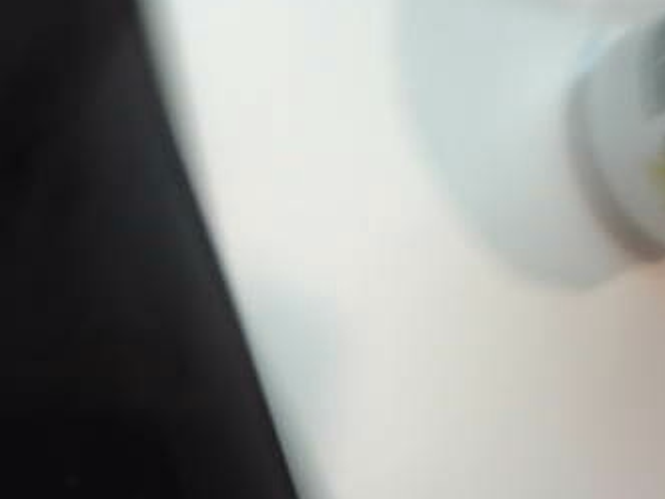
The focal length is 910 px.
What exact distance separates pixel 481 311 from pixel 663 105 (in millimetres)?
67

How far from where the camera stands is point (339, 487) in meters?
0.16

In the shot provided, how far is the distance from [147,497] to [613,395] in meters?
0.14

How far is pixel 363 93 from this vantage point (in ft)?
0.62

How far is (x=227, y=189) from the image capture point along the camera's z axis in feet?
0.52

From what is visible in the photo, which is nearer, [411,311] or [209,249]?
[209,249]

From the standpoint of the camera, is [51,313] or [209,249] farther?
[209,249]

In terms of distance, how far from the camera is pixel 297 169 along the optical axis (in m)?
0.17

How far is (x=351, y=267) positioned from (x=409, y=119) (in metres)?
0.04

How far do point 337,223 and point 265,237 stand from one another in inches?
0.74

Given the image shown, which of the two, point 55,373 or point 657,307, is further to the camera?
point 657,307

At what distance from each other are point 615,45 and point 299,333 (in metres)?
0.13

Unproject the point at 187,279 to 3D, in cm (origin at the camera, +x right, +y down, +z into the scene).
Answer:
(-2.3, 0.5, 14.2)

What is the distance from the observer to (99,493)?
12.3cm

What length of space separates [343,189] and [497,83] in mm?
65

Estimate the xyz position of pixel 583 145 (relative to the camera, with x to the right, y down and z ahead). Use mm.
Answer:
(63, -26, 236)

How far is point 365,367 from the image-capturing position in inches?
6.73

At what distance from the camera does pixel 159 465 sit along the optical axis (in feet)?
0.43

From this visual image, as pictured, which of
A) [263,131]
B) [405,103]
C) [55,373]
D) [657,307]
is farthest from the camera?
[657,307]

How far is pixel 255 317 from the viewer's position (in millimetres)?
156

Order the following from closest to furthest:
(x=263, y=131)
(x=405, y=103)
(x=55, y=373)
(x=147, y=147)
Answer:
(x=55, y=373), (x=147, y=147), (x=263, y=131), (x=405, y=103)

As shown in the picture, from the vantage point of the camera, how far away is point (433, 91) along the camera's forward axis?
0.675 feet

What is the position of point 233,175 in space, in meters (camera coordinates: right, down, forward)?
(-0.018, -0.013, 0.160)
